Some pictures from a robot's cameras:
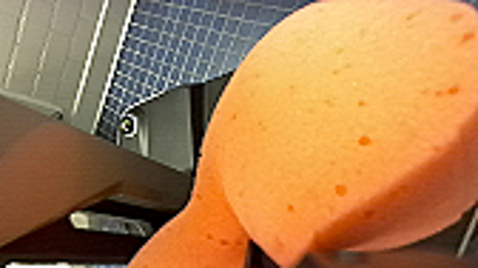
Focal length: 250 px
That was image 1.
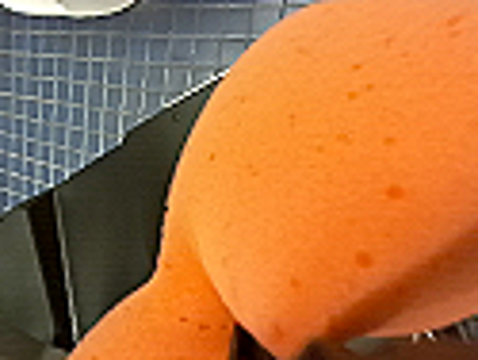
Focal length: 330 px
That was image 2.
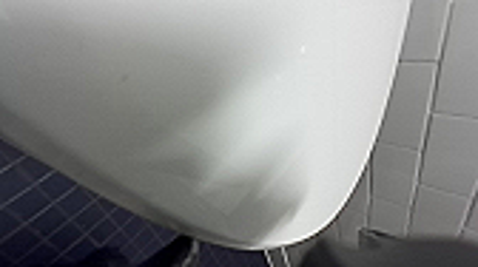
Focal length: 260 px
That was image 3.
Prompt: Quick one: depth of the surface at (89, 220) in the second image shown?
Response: approximately 43.8 cm

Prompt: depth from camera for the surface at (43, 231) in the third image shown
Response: approximately 48.7 cm

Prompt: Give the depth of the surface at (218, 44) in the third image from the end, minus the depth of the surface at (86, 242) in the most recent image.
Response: 25.8 cm

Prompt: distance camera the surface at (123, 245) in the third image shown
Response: approximately 62.4 cm

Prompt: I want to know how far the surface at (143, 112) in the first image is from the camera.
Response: approximately 57.6 cm

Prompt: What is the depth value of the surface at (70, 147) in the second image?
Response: approximately 75.6 cm

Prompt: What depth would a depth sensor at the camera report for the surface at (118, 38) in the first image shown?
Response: approximately 100.4 cm

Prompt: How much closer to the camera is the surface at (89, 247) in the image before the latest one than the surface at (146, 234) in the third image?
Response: 23.2 cm

